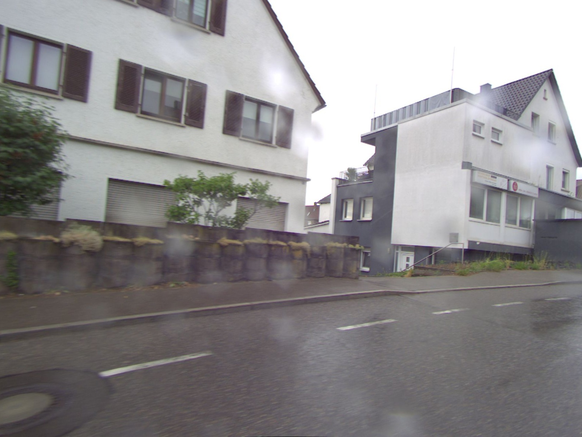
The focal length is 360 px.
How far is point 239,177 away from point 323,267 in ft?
13.4

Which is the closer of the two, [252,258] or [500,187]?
[252,258]

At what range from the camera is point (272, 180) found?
11.8 metres

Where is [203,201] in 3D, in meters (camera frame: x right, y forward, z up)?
(-2.60, 10.62, 0.49)

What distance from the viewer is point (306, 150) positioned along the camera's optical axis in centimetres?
1246

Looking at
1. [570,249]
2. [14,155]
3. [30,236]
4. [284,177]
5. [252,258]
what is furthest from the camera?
[570,249]

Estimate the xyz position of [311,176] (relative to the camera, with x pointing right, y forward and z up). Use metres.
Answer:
(0.71, 12.19, 1.39)

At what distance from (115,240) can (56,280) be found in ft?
3.54

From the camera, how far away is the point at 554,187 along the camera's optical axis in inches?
913

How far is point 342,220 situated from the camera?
74.5ft

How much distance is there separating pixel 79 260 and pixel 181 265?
5.67ft

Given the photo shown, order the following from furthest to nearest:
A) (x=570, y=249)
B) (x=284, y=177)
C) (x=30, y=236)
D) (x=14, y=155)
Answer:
1. (x=570, y=249)
2. (x=284, y=177)
3. (x=14, y=155)
4. (x=30, y=236)

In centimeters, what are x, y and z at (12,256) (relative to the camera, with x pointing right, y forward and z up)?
(-441, 567, -58)

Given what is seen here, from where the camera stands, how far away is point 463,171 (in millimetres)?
15604

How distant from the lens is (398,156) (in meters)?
19.0

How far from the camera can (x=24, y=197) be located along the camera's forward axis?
20.6 feet

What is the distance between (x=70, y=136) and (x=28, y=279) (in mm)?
4652

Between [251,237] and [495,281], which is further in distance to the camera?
[495,281]

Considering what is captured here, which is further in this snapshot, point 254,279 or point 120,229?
point 254,279

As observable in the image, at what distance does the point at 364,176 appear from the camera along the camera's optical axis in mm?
21728

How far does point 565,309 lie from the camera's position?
1628 cm

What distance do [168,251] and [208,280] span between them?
0.96 metres

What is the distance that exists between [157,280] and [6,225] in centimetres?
250
